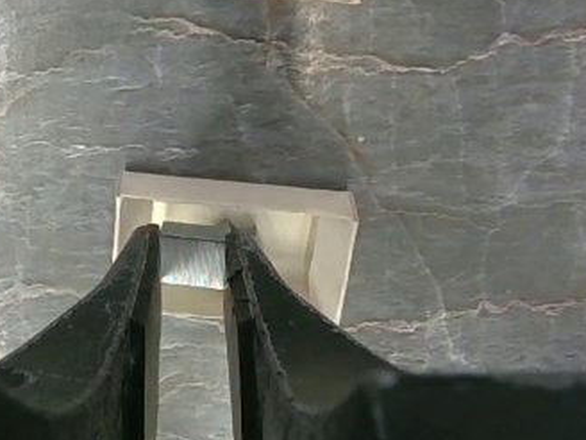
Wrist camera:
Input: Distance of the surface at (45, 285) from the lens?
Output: 16.9 centimetres.
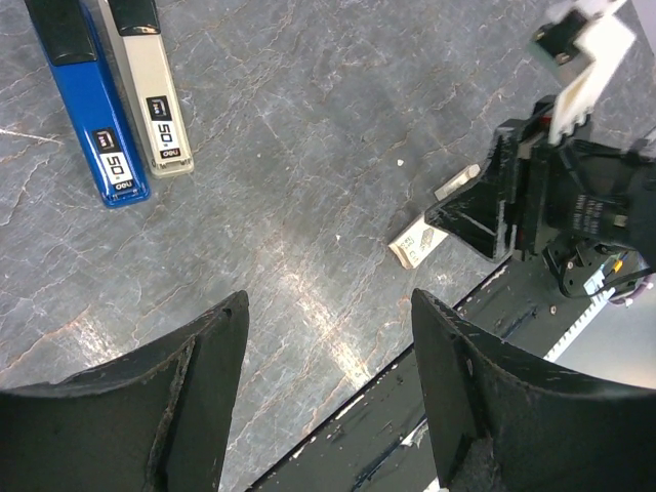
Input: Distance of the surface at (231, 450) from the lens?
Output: 31.1 centimetres.
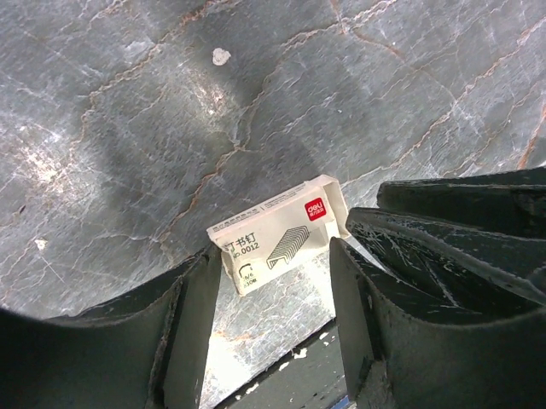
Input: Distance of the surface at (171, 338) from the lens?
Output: 8.3 centimetres.
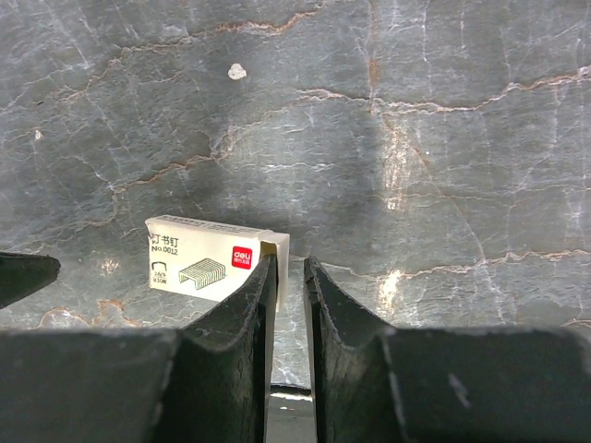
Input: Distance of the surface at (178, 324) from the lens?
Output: 18.4 centimetres.
